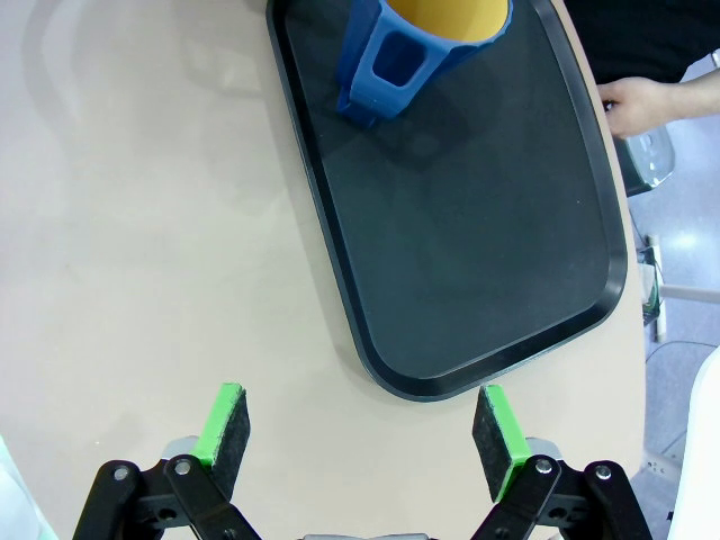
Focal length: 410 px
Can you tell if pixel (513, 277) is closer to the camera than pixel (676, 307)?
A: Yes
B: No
A

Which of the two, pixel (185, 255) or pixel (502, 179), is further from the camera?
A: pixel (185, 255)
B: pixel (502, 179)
B

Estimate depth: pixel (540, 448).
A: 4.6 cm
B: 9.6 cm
B

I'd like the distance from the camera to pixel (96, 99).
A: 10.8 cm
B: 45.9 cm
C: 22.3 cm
C

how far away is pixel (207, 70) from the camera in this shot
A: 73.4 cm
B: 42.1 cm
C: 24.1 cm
C

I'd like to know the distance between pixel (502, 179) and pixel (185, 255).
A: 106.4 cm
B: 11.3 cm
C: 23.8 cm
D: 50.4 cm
C

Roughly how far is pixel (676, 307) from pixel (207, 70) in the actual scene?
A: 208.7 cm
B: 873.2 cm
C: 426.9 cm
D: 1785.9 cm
A

